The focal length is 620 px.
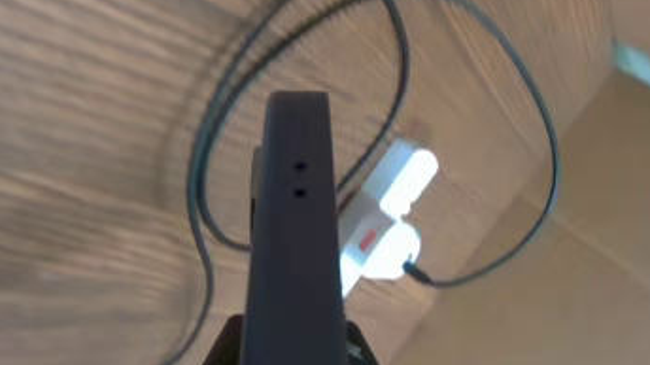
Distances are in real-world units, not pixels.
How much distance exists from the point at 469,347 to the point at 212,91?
0.63 meters

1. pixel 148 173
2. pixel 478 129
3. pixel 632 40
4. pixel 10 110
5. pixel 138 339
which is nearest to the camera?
pixel 10 110

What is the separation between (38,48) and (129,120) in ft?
0.21

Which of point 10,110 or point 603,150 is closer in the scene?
point 10,110

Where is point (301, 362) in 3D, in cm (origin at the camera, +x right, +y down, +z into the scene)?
(-0.3, 2.0, 7.2)

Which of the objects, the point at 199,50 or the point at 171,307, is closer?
the point at 199,50

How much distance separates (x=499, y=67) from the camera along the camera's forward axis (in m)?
0.57

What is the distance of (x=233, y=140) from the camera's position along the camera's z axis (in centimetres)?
36.3

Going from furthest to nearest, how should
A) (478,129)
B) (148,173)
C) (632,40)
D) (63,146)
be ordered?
1. (632,40)
2. (478,129)
3. (148,173)
4. (63,146)

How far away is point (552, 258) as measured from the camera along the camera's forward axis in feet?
2.69

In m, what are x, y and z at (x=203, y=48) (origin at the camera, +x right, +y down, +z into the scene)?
(-0.062, -0.068, 0.303)

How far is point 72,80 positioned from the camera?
26.2 centimetres

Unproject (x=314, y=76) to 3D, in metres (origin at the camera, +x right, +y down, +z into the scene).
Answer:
(-0.007, -0.067, 0.381)

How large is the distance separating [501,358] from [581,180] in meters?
0.25

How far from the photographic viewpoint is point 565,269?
2.656ft

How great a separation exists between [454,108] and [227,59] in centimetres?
28.6

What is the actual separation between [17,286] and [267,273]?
0.911 ft

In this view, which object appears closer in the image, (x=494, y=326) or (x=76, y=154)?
(x=76, y=154)

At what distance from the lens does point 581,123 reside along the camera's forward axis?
0.84 m

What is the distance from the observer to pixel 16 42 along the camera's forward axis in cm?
23.3

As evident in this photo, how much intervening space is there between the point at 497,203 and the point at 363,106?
424mm

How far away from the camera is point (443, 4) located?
438 mm

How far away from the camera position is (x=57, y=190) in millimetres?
292
